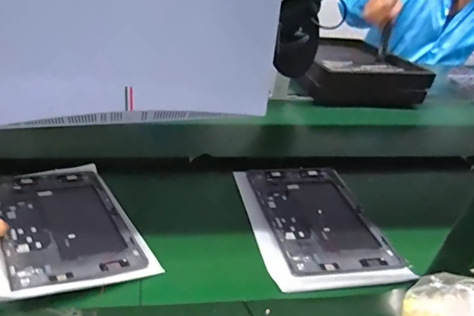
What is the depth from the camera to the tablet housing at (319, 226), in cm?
61.9
